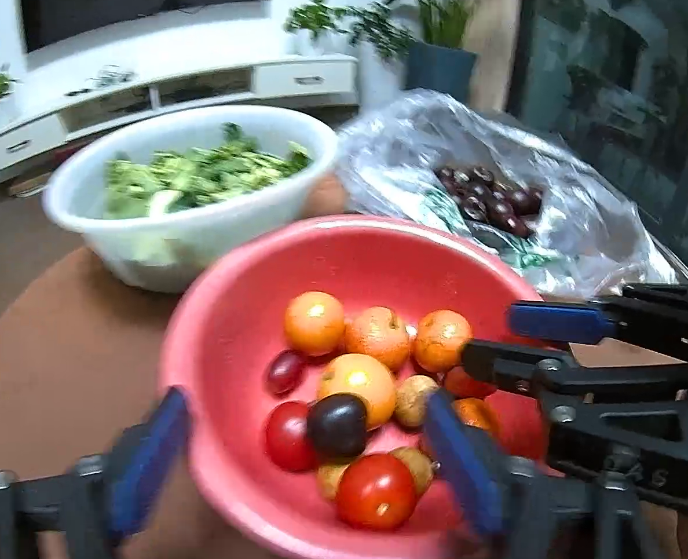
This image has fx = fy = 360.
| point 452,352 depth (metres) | 0.185 |
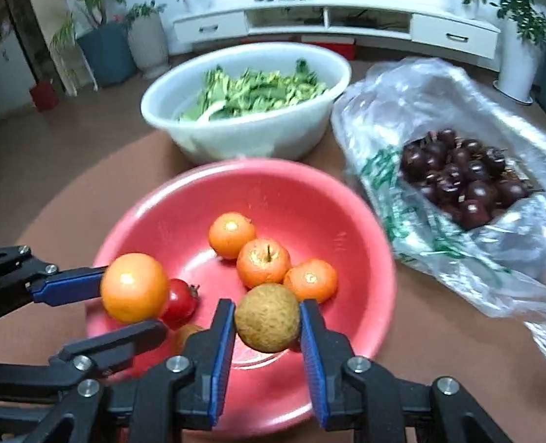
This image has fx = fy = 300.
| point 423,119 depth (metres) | 0.224 |
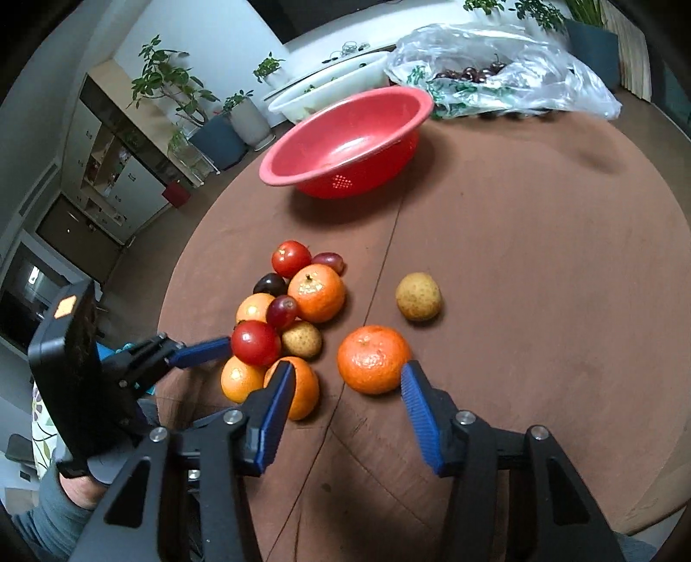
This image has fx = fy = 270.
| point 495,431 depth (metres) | 0.070 |
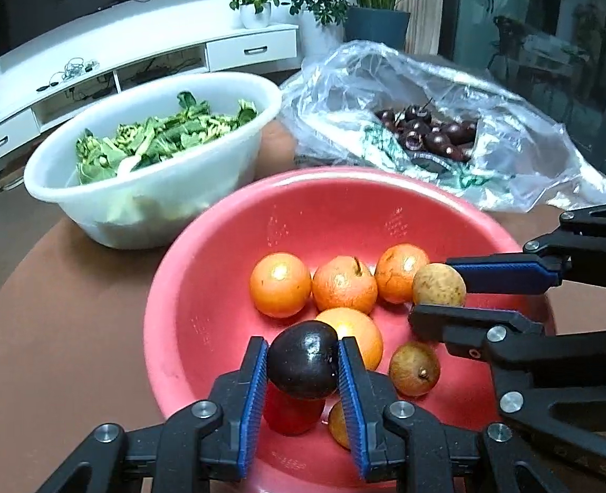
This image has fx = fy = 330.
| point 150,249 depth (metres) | 0.255 |
